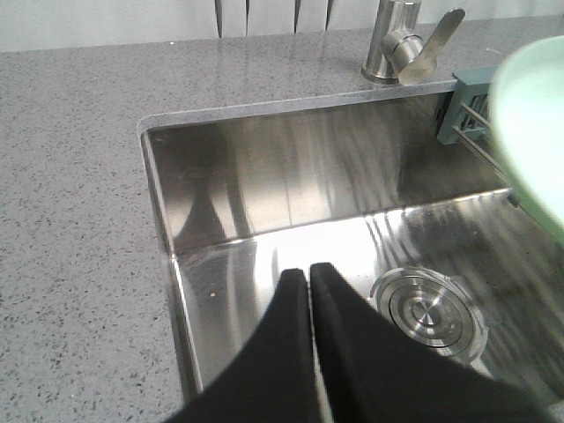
Identify whichever of point <268, 247> and point <284, 122> lies farther from the camera. Comparing point <268, 247> with point <284, 122>, the object at greater depth is point <268, 247>.
Looking at this photo, is point <266, 72> farther from the camera than point <154, 144>? yes
whats closer to the camera point <321, 32> or point <79, 117> Of the two, point <321, 32> and point <79, 117>, the one nearest the camera is point <79, 117>.
